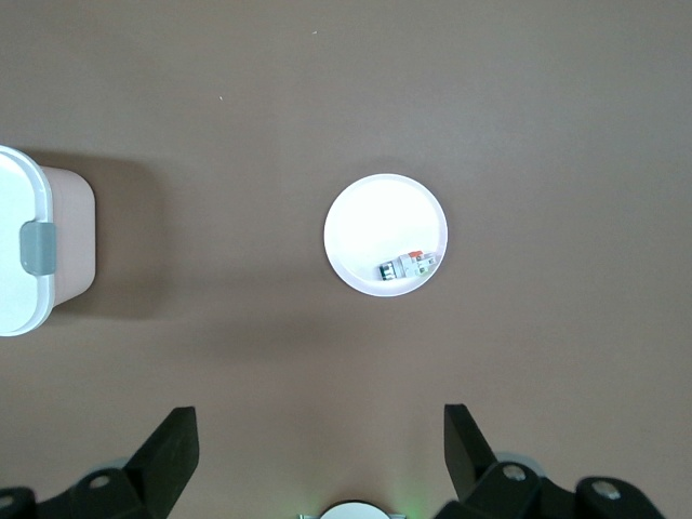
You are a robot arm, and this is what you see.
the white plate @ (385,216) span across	18.4 centimeters
